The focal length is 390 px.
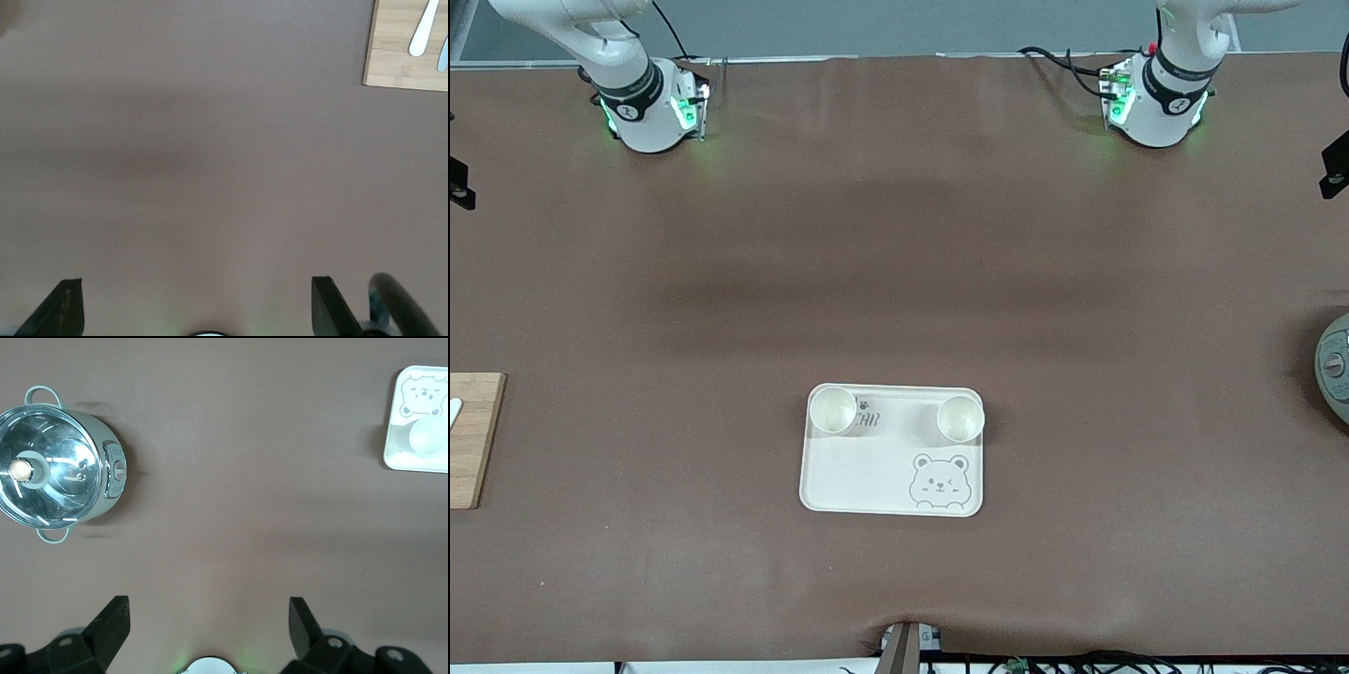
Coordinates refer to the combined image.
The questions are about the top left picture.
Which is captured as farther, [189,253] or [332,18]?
[189,253]

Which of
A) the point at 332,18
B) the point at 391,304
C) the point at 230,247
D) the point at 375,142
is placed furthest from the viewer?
the point at 230,247

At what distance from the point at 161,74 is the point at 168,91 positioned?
0.026m

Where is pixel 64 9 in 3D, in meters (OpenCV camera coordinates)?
(-0.239, -0.238, 0.563)

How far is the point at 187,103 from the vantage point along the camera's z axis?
24.04 inches

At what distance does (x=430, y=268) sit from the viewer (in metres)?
0.706

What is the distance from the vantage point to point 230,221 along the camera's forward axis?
677 millimetres

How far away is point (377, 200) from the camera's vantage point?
66.4 centimetres

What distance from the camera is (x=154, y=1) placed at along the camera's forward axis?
1.838 ft

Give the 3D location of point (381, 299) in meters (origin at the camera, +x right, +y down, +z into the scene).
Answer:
(0.044, 0.037, 0.111)

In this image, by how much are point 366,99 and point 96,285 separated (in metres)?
0.569

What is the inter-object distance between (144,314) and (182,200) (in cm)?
24.3

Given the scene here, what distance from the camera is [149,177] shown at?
2.134ft

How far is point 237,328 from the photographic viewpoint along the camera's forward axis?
2.453 ft

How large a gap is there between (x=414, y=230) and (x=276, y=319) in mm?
298

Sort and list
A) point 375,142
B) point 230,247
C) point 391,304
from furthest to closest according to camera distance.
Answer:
point 230,247 → point 375,142 → point 391,304

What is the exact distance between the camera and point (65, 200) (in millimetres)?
664

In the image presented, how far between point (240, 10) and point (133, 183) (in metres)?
0.328

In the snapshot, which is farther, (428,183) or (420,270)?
(420,270)

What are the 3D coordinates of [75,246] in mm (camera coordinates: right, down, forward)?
(-262, 137, 692)

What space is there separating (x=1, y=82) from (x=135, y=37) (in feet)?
0.744

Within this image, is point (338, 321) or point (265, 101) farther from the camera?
point (265, 101)

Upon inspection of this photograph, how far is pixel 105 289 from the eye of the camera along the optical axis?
0.721 metres
